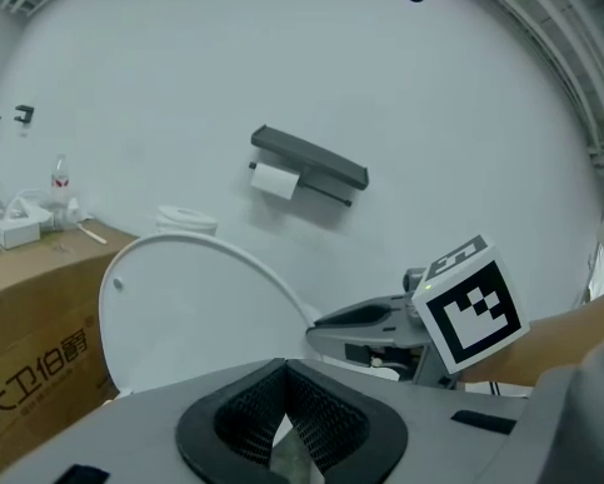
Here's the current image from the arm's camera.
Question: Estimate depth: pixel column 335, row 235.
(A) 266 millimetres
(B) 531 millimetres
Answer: (B) 531 millimetres

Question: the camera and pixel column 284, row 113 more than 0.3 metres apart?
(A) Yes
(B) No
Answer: (A) Yes

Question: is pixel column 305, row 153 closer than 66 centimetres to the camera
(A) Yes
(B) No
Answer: (A) Yes

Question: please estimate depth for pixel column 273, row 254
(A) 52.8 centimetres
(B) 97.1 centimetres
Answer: (A) 52.8 centimetres

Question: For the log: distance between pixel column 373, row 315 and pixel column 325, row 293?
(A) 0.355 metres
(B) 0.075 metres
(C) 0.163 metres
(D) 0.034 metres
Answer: (A) 0.355 metres

